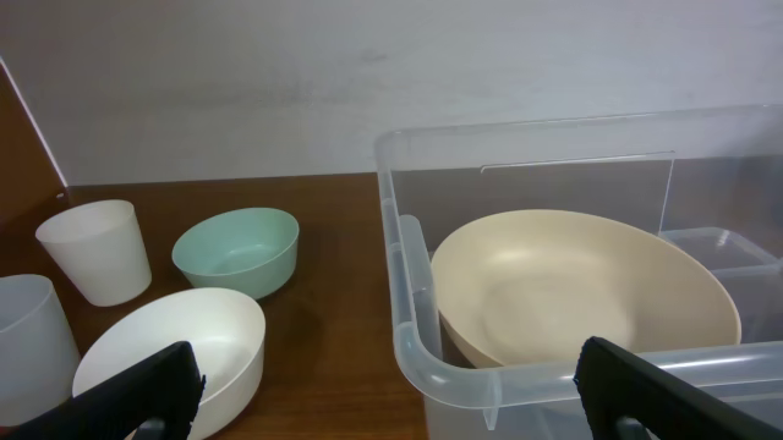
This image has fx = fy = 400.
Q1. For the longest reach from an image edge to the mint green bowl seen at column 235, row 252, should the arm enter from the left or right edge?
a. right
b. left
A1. a

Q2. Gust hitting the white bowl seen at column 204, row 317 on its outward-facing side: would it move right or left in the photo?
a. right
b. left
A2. a

